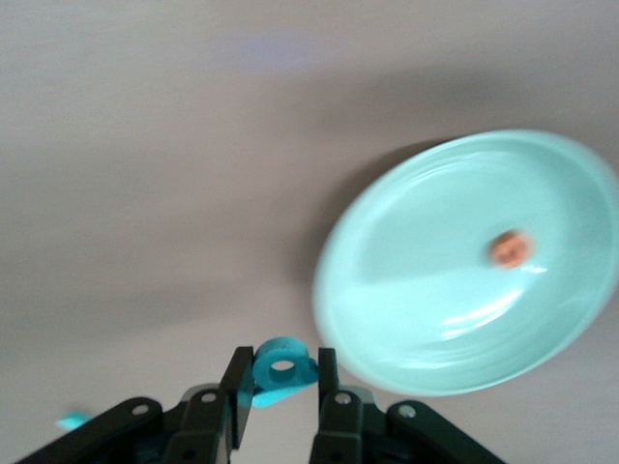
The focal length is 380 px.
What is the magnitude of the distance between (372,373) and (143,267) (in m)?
0.178

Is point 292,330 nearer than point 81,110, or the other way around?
point 81,110

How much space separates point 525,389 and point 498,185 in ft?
0.669

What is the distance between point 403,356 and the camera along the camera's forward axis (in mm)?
285

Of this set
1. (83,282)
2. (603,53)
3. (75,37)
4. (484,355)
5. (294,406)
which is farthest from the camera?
(294,406)

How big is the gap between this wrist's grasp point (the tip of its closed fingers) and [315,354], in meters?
0.133

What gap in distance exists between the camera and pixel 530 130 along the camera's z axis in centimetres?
22.6

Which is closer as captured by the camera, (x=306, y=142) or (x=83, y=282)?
(x=306, y=142)

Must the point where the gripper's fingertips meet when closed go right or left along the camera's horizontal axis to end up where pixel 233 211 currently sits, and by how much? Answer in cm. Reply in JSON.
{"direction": "left", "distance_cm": 3.8}

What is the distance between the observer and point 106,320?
0.264m

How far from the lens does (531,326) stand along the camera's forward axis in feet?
0.916

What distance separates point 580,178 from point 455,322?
5.04 inches

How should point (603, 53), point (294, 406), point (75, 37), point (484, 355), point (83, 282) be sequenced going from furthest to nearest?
point (294, 406) → point (484, 355) → point (83, 282) → point (603, 53) → point (75, 37)

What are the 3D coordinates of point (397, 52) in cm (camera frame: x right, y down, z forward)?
(4.6, -9.8, 20.2)

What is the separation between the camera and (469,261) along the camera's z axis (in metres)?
0.259

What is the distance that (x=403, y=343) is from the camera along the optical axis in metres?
0.283

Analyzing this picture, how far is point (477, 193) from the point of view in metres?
0.237

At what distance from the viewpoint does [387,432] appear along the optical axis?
108 mm

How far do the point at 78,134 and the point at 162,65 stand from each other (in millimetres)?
63

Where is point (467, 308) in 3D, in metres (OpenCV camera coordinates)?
(0.116, 0.056, 0.277)

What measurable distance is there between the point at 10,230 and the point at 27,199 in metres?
0.026

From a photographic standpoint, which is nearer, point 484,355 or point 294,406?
point 484,355

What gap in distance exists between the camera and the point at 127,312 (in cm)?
26.2

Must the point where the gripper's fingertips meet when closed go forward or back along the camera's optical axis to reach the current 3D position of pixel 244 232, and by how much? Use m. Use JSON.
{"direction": "forward", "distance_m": 0.078}

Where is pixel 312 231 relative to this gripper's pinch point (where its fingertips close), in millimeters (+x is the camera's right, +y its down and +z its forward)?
(12, -61, 81)

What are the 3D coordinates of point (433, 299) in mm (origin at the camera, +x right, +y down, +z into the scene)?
(88, 48, 271)

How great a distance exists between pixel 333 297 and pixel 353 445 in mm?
160
